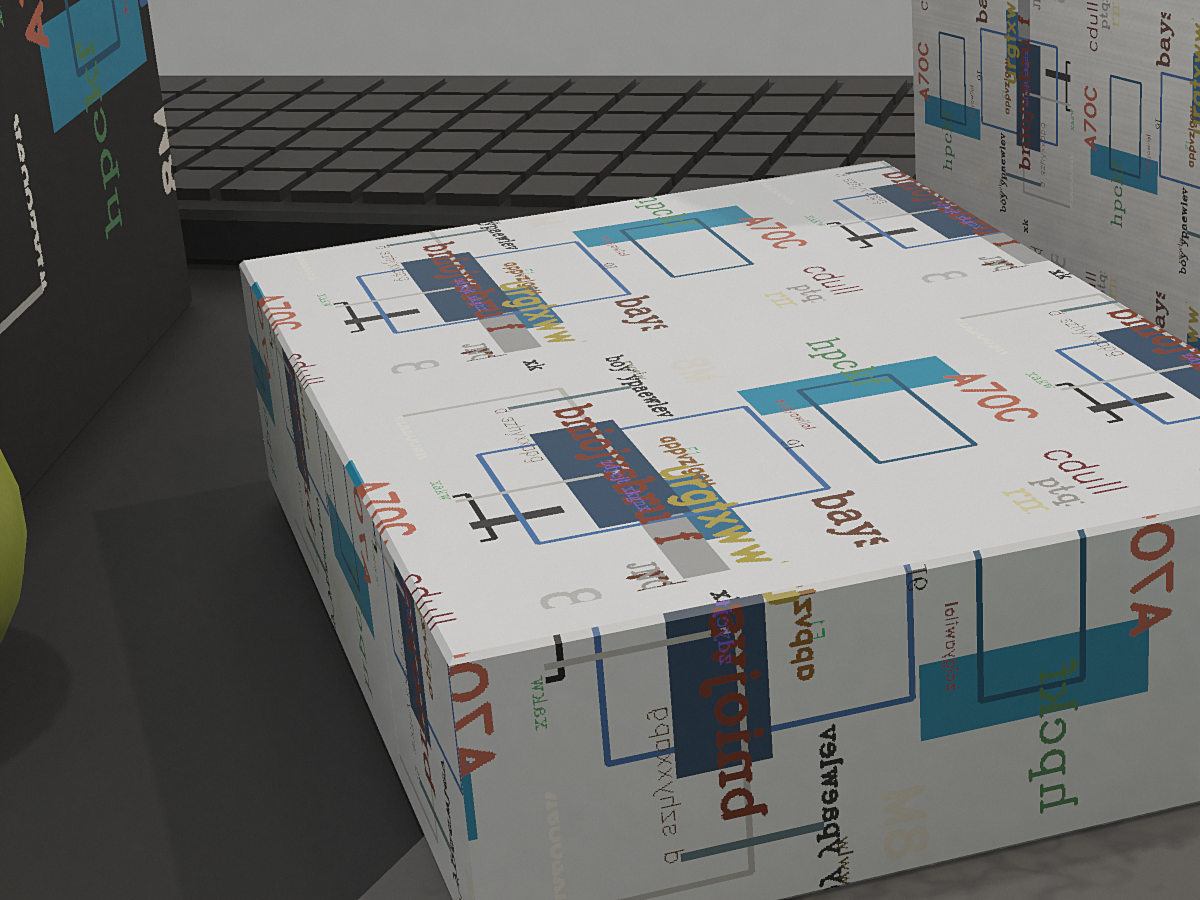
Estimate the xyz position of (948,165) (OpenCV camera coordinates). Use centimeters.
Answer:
(7.3, -5.9, 48.5)

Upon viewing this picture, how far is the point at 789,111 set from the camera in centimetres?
60.0

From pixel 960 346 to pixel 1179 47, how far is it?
3.90 inches

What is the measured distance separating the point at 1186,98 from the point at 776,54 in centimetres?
49.0

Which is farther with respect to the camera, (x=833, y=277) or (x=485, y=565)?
(x=833, y=277)

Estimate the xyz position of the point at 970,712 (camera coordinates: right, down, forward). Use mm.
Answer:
(46, 33, 292)

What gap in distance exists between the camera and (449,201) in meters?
0.554

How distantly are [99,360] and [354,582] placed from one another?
16.4cm

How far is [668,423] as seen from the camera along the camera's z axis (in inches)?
13.01

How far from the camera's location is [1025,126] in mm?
460

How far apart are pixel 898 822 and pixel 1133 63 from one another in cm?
18.7

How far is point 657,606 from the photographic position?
27.7 centimetres

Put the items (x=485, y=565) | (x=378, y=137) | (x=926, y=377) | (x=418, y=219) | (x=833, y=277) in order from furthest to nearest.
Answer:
(x=378, y=137), (x=418, y=219), (x=833, y=277), (x=926, y=377), (x=485, y=565)

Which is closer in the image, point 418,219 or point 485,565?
point 485,565

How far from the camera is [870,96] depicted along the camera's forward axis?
61.1cm

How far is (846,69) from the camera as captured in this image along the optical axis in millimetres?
891

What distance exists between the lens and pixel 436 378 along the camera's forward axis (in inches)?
13.95

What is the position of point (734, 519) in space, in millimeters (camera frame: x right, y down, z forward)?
(17, 9, 298)

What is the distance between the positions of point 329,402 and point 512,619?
8.2cm

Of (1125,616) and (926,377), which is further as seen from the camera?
(926,377)

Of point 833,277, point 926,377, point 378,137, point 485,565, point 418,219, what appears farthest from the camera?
point 378,137

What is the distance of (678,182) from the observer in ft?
1.829

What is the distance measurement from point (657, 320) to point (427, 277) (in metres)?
0.050
